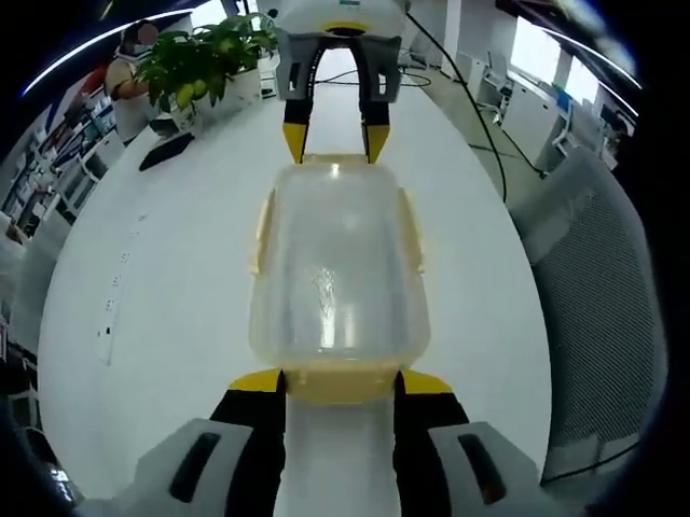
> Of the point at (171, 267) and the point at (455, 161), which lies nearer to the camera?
The point at (171, 267)
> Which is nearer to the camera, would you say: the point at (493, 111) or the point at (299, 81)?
The point at (299, 81)
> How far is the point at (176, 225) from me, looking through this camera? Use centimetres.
26.9 centimeters
